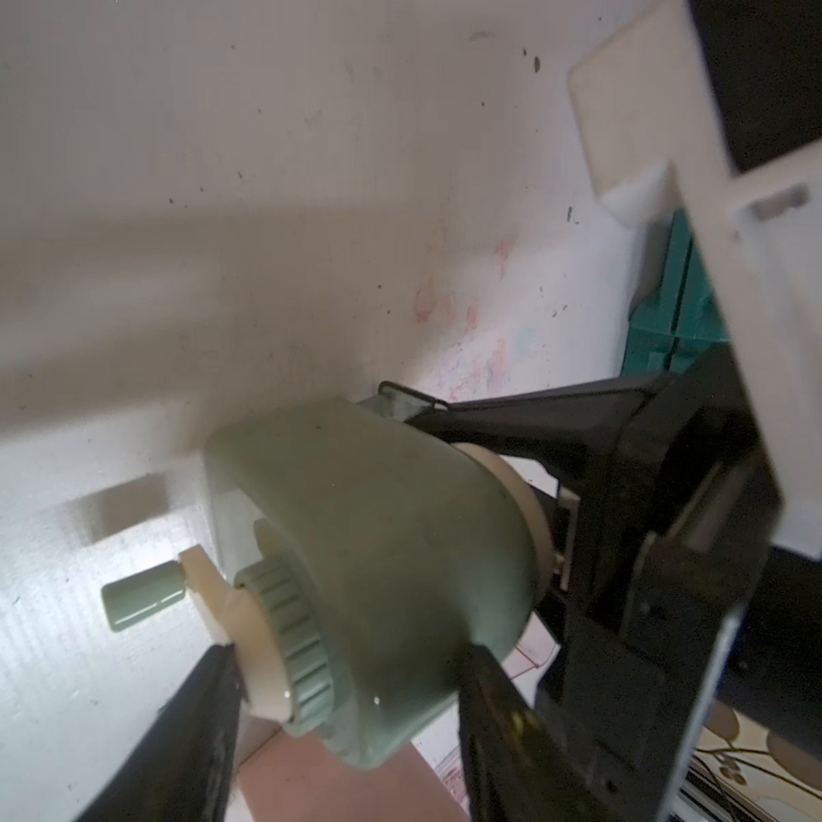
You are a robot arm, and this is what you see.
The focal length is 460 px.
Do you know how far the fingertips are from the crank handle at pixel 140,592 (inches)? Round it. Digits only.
2

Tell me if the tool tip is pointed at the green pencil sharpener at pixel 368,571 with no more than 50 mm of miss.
yes

